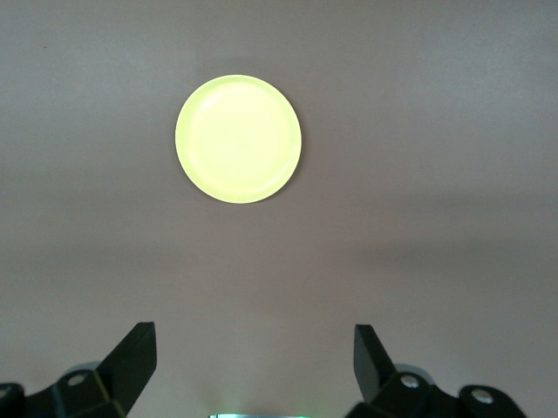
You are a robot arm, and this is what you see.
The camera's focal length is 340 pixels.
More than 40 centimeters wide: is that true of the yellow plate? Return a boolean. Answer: False
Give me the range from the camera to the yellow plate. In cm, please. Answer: 50.2
